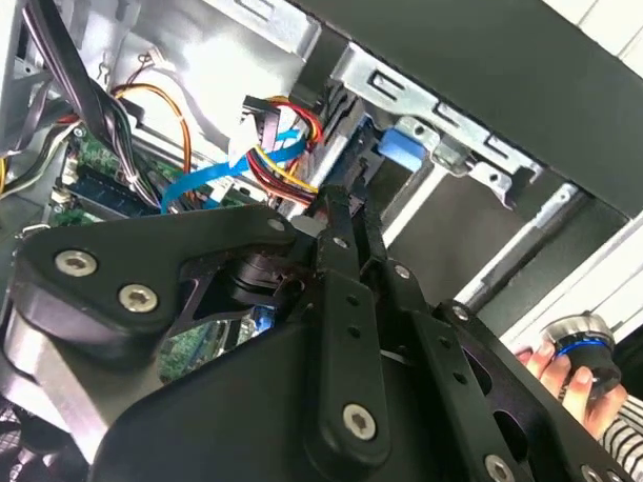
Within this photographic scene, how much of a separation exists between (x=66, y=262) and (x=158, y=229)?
2.1 centimetres

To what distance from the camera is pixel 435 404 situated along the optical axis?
0.256ft

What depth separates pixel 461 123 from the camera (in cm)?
14.0

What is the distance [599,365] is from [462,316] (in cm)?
34.9

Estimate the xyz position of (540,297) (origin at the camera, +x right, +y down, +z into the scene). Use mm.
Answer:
(90, 23, 172)

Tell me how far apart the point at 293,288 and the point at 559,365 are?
1.220ft

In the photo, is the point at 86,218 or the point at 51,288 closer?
the point at 51,288

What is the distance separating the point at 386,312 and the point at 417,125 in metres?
0.074

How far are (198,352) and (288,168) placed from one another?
0.861ft

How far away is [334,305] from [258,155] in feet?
0.317

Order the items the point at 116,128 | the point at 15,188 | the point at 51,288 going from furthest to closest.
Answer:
the point at 15,188 → the point at 116,128 → the point at 51,288

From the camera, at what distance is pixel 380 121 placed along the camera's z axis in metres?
0.156

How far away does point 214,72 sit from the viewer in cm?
29.1

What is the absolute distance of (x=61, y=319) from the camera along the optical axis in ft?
0.208

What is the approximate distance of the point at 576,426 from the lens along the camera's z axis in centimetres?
9.1

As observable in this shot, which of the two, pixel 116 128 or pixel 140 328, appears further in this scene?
pixel 116 128

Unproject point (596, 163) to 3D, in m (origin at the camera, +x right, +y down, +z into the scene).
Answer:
(0.093, -0.026, 0.142)

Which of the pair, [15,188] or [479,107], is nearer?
[479,107]

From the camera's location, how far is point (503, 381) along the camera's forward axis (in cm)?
10.2

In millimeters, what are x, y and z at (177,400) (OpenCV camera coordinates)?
(-21, 23, 60)

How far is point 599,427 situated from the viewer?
0.413 metres

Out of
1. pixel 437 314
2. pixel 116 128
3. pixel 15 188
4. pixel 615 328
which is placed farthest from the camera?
pixel 615 328

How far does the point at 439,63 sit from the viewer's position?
0.414 ft
